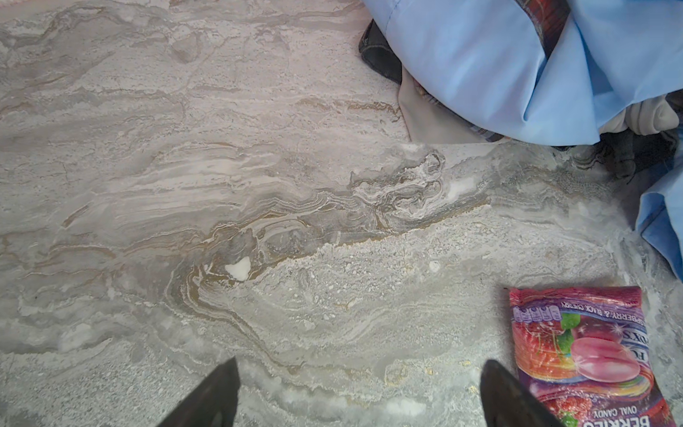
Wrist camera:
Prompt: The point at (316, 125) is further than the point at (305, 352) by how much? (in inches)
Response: approximately 2 inches

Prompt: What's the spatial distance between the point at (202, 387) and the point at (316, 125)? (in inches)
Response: approximately 10 inches

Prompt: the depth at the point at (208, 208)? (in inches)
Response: approximately 11 inches

